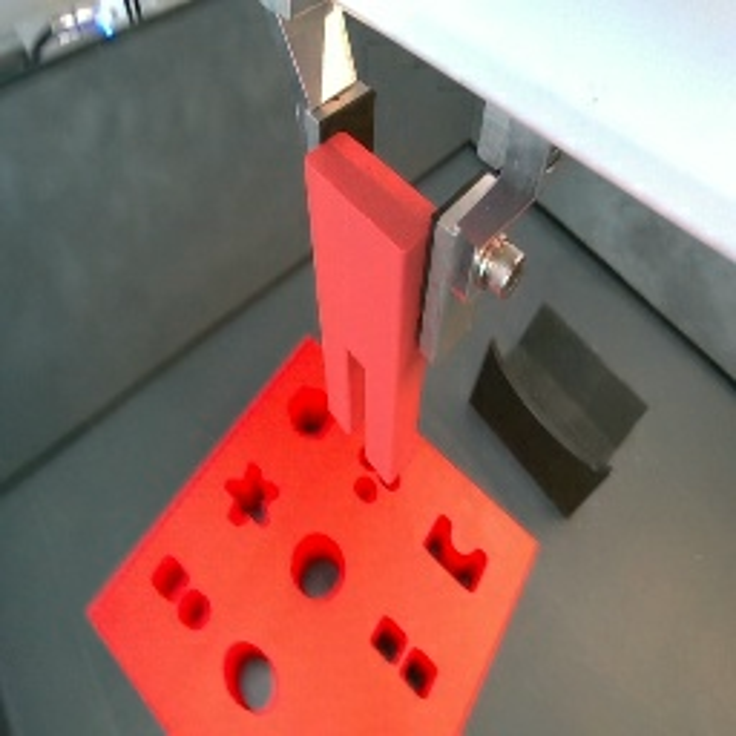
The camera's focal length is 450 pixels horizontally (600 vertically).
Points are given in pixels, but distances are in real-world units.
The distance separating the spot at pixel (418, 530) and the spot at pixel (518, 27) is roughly 29.7 centimeters.
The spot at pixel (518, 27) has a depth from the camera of 7.1 centimeters.
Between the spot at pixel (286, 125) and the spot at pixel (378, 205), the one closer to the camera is the spot at pixel (378, 205).
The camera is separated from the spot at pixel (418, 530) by 33.7 centimeters.
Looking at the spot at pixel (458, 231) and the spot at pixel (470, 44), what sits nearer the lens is the spot at pixel (470, 44).
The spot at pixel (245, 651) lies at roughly 31.9 centimeters from the camera.
